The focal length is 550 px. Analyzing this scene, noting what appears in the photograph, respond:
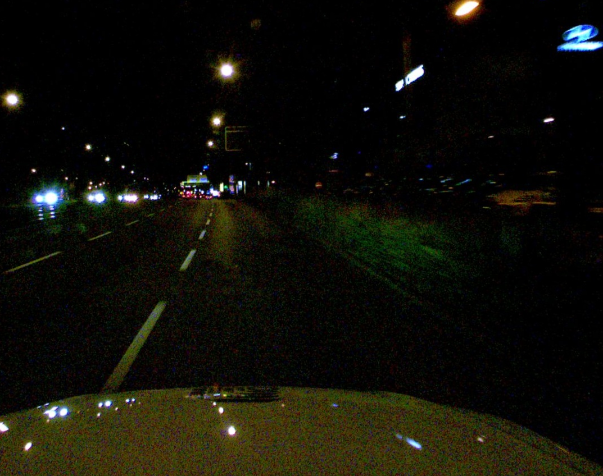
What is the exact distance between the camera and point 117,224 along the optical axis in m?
20.5

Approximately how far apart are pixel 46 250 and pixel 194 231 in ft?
20.3

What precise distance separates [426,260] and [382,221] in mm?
3088

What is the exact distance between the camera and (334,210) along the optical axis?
1826cm

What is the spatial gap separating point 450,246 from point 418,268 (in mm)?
649

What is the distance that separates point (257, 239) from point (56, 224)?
10193 millimetres

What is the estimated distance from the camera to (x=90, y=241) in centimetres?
1469

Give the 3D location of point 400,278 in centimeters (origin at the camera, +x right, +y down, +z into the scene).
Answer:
(137, 55, 814)

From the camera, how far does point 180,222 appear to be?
2181 centimetres

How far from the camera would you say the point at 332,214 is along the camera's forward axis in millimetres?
18194

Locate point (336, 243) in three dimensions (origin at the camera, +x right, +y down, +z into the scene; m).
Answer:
(0.78, 0.11, 13.32)

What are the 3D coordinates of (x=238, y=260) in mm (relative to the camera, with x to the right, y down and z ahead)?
(-1298, 444, 11056)

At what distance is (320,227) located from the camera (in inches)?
688

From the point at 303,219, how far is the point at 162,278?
11.4 metres

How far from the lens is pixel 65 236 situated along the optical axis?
15.9 m

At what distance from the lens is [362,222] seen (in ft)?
42.6

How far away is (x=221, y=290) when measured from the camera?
787cm
